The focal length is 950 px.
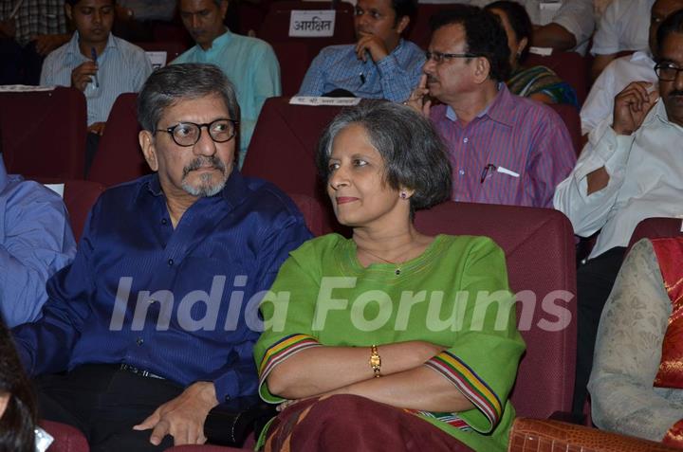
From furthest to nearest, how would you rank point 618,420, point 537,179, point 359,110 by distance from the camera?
point 537,179 > point 359,110 > point 618,420

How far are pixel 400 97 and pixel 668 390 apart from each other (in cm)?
198

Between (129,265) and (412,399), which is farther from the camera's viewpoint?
(129,265)

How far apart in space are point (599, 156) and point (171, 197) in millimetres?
1239

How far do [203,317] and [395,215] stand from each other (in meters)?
0.53

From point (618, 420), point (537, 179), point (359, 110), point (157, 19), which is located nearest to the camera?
point (618, 420)

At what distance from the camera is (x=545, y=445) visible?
159 centimetres

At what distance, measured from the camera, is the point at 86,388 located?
2291 millimetres

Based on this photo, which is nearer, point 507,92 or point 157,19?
point 507,92

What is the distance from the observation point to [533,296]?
2.22 metres

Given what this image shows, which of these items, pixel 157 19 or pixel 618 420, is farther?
pixel 157 19

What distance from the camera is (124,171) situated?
3.46 metres

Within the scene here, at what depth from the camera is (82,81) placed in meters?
4.52

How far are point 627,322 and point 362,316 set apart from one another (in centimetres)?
59

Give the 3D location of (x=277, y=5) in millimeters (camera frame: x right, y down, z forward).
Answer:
(-392, -1352, 5781)

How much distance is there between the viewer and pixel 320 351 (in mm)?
2084

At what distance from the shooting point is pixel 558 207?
9.52 feet

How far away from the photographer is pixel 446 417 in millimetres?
2027

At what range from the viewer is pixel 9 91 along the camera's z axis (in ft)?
12.4

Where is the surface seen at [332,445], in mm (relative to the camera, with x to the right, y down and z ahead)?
(-16, 400, 1720)

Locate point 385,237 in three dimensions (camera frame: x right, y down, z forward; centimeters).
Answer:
(11, 3, 230)

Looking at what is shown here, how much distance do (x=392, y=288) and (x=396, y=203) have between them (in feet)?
0.78

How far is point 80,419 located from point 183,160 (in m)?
0.68
